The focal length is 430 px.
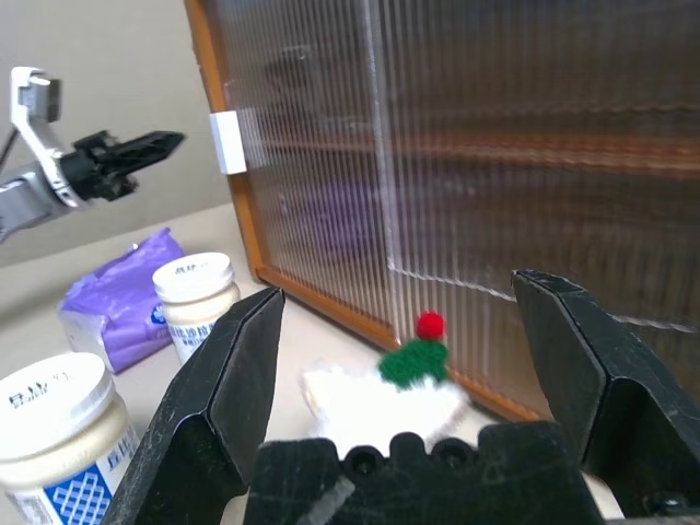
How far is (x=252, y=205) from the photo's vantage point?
44.0 centimetres

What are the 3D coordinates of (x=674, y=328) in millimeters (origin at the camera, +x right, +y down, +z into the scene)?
(129, 26, 169)

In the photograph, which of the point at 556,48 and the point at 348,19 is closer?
the point at 556,48

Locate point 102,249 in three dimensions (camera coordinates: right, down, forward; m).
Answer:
(-0.370, -0.019, 0.648)

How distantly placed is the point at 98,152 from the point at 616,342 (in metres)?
0.470

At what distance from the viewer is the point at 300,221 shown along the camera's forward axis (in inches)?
14.72

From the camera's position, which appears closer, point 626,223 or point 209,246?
point 626,223

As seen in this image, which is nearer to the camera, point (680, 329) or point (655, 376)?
point (655, 376)

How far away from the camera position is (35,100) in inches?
16.20

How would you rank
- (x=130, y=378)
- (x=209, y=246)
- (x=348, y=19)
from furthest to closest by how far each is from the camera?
(x=209, y=246)
(x=130, y=378)
(x=348, y=19)

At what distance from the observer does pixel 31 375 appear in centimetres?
19.9

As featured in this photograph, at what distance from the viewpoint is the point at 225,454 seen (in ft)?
0.227

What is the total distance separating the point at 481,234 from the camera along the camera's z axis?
0.227m

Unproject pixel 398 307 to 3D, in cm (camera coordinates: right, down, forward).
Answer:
(3.6, 3.1, 29.6)

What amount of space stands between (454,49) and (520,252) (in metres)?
0.105

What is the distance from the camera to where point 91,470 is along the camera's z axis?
0.609 feet

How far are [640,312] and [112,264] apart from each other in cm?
37.2

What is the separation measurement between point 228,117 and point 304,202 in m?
0.124

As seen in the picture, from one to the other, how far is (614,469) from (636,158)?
13.8 centimetres

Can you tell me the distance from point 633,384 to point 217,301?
25.5 cm

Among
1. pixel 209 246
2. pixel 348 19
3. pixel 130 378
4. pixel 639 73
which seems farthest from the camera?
pixel 209 246

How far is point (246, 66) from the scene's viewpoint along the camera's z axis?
367mm

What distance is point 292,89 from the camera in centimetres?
32.6
